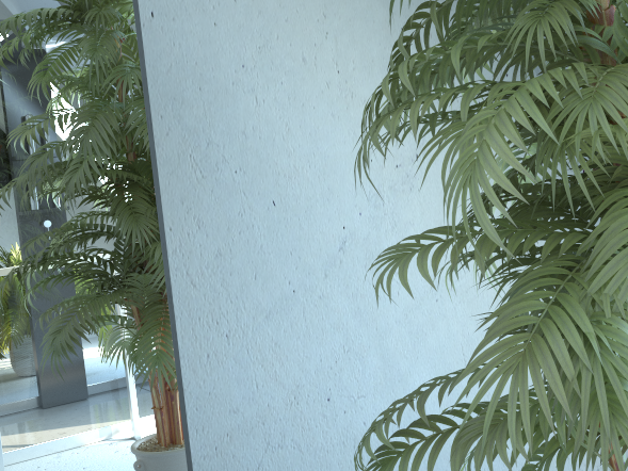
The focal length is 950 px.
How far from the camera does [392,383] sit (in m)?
2.52

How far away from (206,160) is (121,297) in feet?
1.22

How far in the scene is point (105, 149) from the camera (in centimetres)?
213

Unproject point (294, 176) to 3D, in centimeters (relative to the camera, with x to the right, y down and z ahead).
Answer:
(-5, -15, 236)

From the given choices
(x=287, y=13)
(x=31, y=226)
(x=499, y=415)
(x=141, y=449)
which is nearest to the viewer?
(x=499, y=415)

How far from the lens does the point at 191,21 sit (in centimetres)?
221

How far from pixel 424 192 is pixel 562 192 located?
0.99 meters

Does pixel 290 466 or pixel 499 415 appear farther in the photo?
pixel 290 466

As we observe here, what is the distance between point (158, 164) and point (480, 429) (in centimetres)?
113

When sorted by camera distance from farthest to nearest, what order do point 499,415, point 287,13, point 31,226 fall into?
1. point 287,13
2. point 31,226
3. point 499,415

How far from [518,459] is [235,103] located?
1341mm

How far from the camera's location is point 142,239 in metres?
2.17

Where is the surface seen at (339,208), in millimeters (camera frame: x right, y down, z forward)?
(66, -70, 2428)

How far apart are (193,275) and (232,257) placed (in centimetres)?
11

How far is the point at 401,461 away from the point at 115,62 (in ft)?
3.83

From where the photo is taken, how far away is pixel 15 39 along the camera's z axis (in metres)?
2.02

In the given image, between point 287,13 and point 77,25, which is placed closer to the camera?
point 77,25

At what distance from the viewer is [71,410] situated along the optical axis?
6.88 feet

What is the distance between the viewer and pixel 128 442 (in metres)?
2.16

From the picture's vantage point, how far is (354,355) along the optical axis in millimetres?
2455

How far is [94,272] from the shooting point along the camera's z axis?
2116 mm

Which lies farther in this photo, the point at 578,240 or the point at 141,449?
the point at 141,449

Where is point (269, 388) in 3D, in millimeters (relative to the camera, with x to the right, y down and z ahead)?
(-108, 372, 2327)
